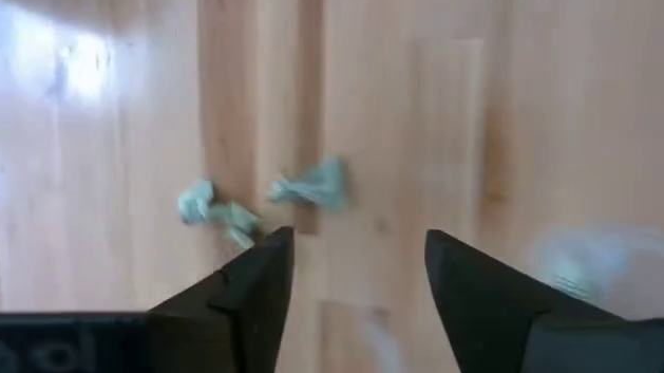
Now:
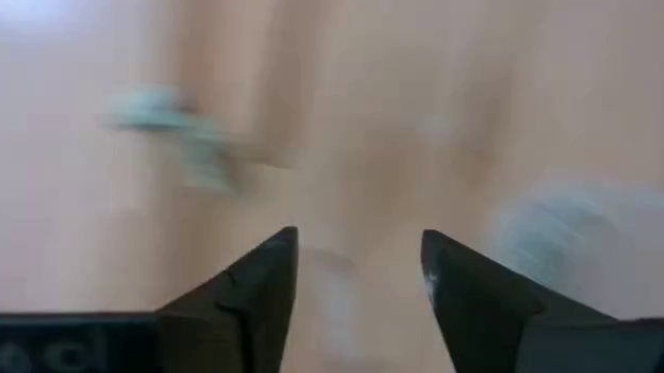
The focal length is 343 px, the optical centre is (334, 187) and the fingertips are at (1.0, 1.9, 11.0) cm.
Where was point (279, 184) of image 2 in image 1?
[311, 251]
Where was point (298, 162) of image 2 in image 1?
[325, 228]
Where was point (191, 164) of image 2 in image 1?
[233, 244]
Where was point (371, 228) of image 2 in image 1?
[404, 279]
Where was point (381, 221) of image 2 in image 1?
[412, 271]
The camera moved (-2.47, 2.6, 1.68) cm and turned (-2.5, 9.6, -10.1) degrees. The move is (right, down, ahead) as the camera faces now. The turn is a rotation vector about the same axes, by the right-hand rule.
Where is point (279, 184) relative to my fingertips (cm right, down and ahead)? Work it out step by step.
Match in image 1: (311, 251)
Lens distortion: small
With the camera's turn undone = (311, 251) rotated by (2.5, -9.6, 10.1) degrees = (243, 227)
Parallax in y = 227 - 184 = 43 px
Pixels from centre = 227 - 187 = 40 px
Depth = (focal length × move down - pixels from centre × move ahead) / parallax = (343 × 2.6 - 40 × 1.68) / 43 = (891.8 - 67.2) / 43 = 824.6 / 43 = 19.2 cm
Right of the camera = (x - centre x) × depth / focal length = (279 - 334) × 19.2 / 343 = -3.1 cm
Down from the camera = (y - centre y) × depth / focal length = (184 - 187) × 19.2 / 343 = -0.2 cm
From the fingertips = (right, down, depth) - fingertips = (-3.1, -0.2, 19.2) - (1.0, 1.9, 11.0) = (-4.1, -2.1, 8.2) cm
Between the fingers? no
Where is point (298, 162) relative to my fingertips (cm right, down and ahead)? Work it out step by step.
Match in image 1: (325, 228)
Lens distortion: small
With the camera's turn undone = (325, 228) rotated by (2.5, -9.6, 10.1) degrees = (261, 206)
Parallax in y = 206 - 162 = 44 px
Pixels from centre = 206 - 187 = 19 px
Depth = (focal length × move down - pixels from centre × move ahead) / parallax = (343 × 2.6 - 19 × 1.68) / 44 = (891.8 - 31.92) / 44 = 859.88 / 44 = 19.5 cm
Right of the camera = (x - centre x) × depth / focal length = (298 - 334) × 19.5 / 343 = -2.0 cm
Down from the camera = (y - centre y) × depth / focal length = (162 - 187) × 19.5 / 343 = -1.4 cm
From the fingertips = (right, down, depth) - fingertips = (-2.0, -1.4, 19.5) - (1.0, 1.9, 11.0) = (-3.0, -3.3, 8.5) cm
Between the fingers? no
